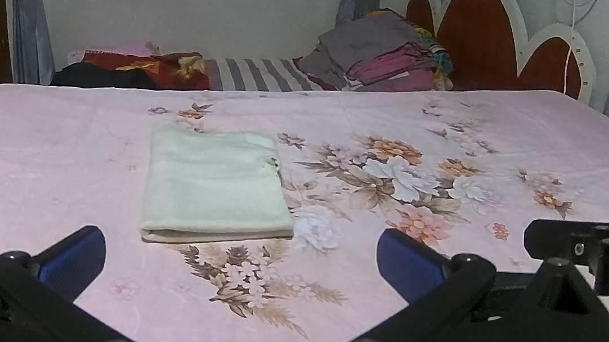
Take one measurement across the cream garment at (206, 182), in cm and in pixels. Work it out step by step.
Real span: about 16.4 cm
Endpoints: (146, 182), (281, 182)
Apparent span = 281 - 146 = 135 px
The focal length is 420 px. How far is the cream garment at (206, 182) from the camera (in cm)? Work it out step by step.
Depth = focal length * real span / apparent span = 420 * 16.4 / 135 = 51.0 cm
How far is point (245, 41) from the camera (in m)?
2.37
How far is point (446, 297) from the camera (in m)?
0.07
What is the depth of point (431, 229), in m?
0.48
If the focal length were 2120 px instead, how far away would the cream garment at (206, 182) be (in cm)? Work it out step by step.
Depth = focal length * real span / apparent span = 2120 * 16.4 / 135 = 257.5 cm
